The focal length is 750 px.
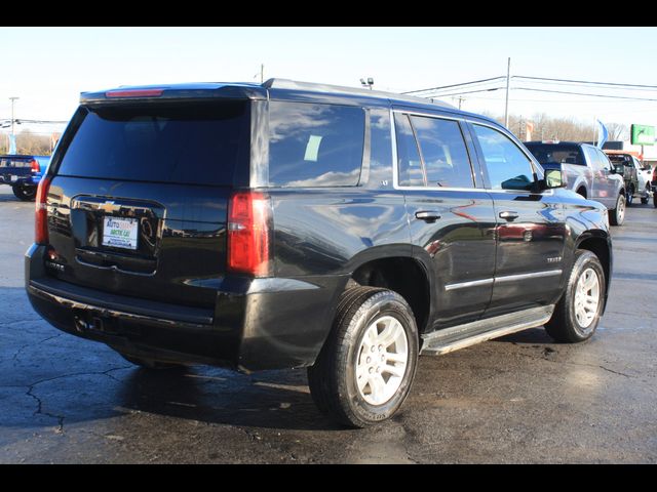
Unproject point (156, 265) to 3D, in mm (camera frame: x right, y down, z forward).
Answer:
(-908, 106, 3977)

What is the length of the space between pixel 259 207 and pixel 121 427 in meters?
1.55

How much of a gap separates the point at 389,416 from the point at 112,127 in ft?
7.79

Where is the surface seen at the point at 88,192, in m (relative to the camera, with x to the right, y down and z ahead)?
(-1.37, -0.31, 4.31)

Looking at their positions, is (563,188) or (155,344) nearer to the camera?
(155,344)

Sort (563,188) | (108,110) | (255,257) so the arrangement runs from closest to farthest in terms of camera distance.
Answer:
(255,257)
(108,110)
(563,188)

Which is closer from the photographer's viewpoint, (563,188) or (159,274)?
(159,274)

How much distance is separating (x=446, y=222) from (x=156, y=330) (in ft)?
6.59

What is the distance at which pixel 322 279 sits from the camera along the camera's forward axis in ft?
13.2

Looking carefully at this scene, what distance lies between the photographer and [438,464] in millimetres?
3850

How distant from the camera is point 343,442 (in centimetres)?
414

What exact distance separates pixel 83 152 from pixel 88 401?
1.55 meters

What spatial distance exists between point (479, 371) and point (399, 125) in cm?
204

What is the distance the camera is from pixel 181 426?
4.30 m

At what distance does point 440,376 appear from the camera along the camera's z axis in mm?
5512

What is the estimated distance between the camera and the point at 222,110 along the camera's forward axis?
13.1 ft

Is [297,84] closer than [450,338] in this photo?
Yes

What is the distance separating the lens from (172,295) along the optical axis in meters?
3.93

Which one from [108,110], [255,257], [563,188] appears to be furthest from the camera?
[563,188]

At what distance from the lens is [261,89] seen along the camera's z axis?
13.1ft

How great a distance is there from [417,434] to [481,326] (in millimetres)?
1367

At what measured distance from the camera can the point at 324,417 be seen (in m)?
4.50

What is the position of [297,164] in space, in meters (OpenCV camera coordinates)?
(-0.17, -0.44, 4.07)
